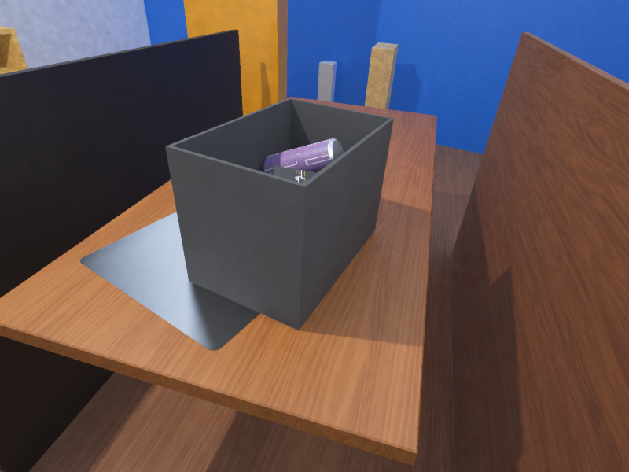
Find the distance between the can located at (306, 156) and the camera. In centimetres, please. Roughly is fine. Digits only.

61

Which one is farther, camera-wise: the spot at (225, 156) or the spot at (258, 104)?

spot at (258, 104)

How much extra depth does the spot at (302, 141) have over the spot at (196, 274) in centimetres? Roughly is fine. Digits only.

14

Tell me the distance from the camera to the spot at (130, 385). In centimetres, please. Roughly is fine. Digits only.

114

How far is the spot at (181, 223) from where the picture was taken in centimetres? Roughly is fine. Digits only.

53

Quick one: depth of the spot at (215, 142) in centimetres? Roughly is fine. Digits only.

54

